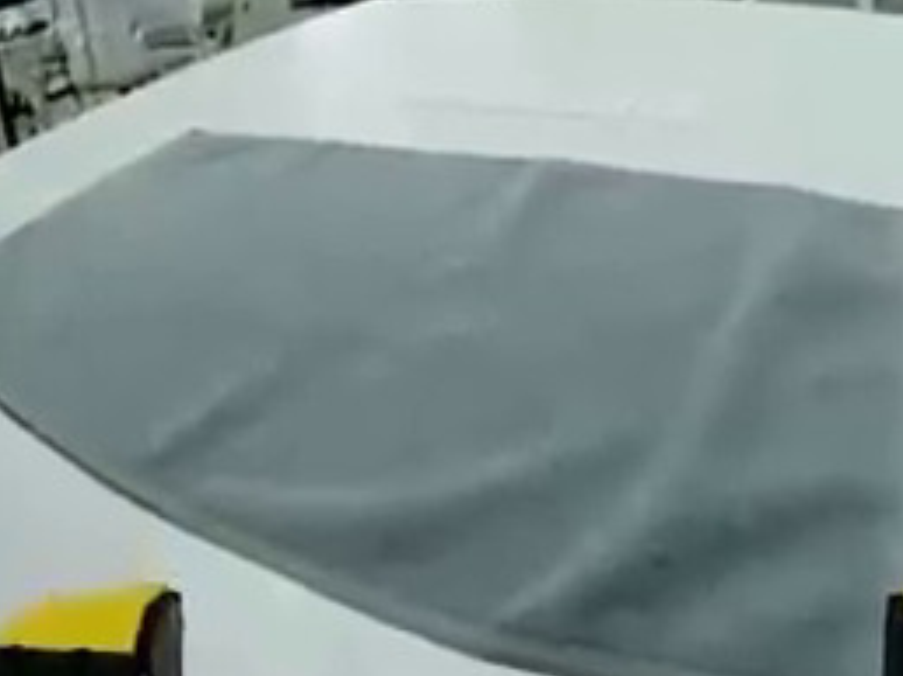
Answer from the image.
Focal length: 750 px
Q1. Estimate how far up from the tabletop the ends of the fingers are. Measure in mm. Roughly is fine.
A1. 84

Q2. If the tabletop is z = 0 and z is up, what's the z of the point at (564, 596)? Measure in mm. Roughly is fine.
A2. 0

